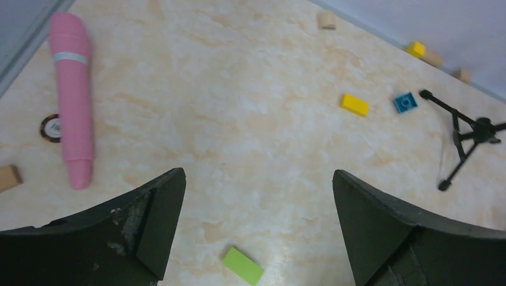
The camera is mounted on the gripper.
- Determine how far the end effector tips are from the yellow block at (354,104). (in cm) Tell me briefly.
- From the end effector fingertips to the yellow block at (354,104) it is 36.3 cm.
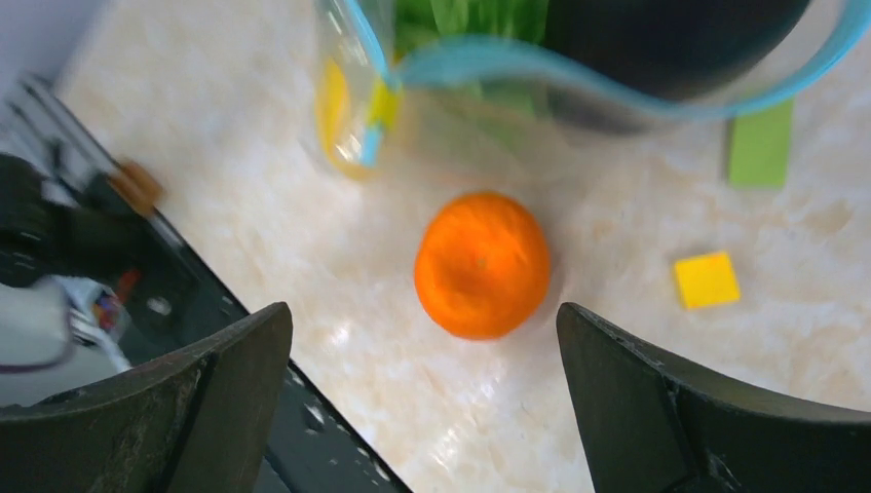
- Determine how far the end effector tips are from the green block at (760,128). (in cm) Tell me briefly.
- From the end effector fingertips to the green block at (760,128) it is 21.3 cm.
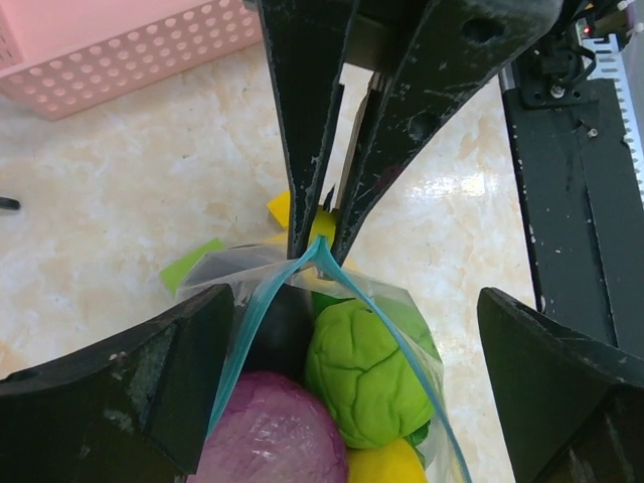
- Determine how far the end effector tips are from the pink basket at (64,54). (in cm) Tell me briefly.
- From the end effector fingertips to the pink basket at (64,54) it is 30.8 cm.
